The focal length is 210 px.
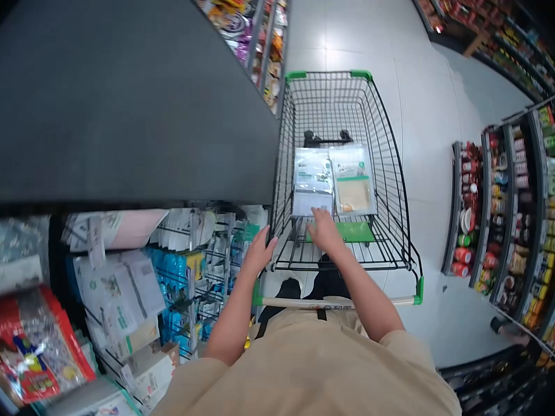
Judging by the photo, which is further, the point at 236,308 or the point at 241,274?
the point at 241,274

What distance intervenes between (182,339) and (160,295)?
39.5 centimetres

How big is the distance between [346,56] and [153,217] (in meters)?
1.877

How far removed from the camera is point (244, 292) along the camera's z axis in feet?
1.679

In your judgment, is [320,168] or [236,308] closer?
[236,308]

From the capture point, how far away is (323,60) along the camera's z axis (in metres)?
1.444

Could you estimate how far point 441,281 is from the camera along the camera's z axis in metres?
1.318

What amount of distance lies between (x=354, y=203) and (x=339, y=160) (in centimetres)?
21.7

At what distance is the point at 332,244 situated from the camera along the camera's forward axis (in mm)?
514

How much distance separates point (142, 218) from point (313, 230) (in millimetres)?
473

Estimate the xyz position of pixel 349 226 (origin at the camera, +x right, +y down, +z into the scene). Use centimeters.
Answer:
(29.3, 7.4, 83.1)

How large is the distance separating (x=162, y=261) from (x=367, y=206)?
3.037 feet

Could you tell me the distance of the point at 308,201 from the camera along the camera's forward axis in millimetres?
983

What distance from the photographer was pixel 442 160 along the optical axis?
1.327 metres

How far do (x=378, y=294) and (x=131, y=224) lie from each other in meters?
0.641

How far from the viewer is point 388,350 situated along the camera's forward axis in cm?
27.1

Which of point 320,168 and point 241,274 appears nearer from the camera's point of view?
point 241,274

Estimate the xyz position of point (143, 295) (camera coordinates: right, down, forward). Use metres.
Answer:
(-0.397, 0.259, 0.504)

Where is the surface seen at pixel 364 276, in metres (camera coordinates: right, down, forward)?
(0.200, 0.155, 0.438)

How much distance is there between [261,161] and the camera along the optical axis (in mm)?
1147

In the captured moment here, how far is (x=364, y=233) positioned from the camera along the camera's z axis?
80.4 centimetres
